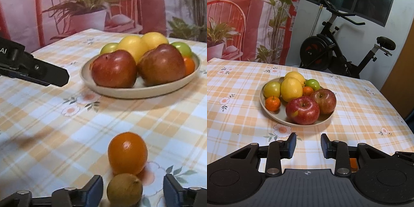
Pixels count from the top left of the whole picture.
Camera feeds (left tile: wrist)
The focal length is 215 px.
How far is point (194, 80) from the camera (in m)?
0.324
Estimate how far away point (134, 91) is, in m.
0.263
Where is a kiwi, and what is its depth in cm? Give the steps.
Location: (124, 190)
Opposite edges: (106, 191), (142, 191)
Span in the image = 142 − 106 = 36 px
Real span ≈ 2.5 cm
Distance from the camera = focal length × real span ÷ span in the image = 215 × 2.5 ÷ 36 = 14.9 cm
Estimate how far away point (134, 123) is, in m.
0.255
